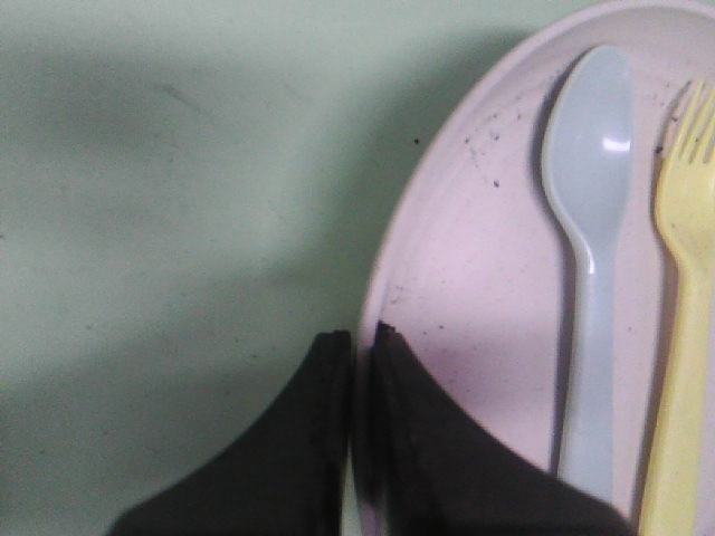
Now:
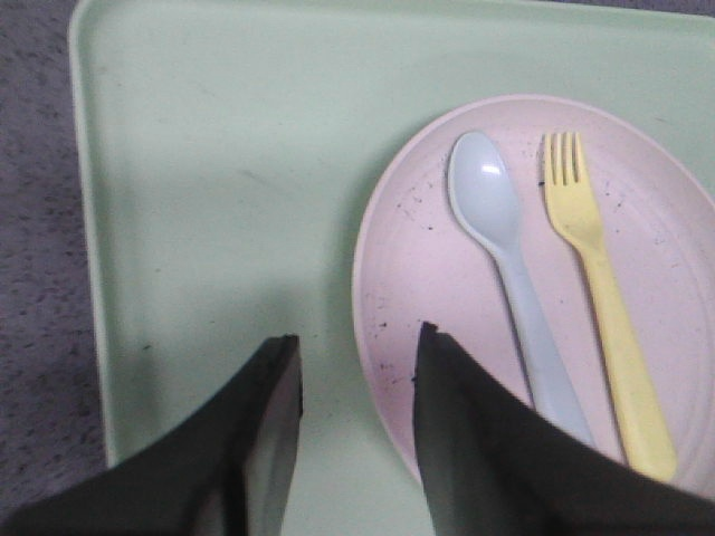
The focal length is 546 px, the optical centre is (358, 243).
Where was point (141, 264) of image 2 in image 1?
out of view
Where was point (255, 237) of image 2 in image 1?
[175, 194]
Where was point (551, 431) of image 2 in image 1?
on the gripper
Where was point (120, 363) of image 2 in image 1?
out of view
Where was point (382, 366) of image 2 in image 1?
hidden
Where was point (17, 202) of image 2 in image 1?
out of view
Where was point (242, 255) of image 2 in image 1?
[152, 220]
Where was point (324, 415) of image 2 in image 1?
hidden
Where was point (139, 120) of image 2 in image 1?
out of view
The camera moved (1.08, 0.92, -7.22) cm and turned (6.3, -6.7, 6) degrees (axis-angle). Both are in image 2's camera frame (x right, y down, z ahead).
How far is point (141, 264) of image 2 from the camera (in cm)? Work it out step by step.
Match in image 1: out of view, so can't triangulate
Estimated depth ≈ 19.8 cm
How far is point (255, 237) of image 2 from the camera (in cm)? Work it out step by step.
Match in image 1: (175, 194)
Lens distortion: small
Corrected for the turn = (175, 194) rotated by (-6.3, 6.7, -6) degrees = (243, 270)
Shift in y = 270 - 237 = 33 px
Pixels from centre = 270 - 243 = 27 px
Depth = (focal length * move down - pixels from centre * move ahead) / shift = (546 * 0.92 - 27 * (-7.22)) / 33 = (502.32 - (-194.94)) / 33 = 697.26 / 33 = 21.1 cm
